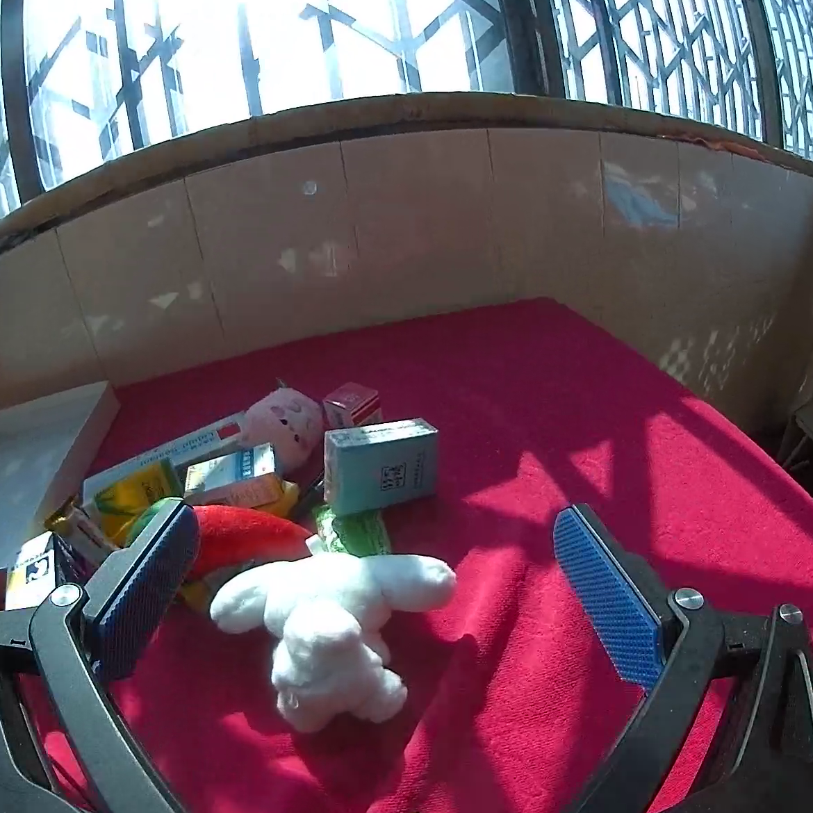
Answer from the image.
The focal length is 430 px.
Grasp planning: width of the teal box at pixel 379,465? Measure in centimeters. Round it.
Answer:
8 cm
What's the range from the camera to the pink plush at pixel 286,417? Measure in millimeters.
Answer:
331 mm
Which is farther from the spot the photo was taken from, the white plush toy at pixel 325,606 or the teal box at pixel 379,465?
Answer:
the teal box
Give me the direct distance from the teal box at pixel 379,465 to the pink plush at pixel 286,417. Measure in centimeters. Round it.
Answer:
10 cm
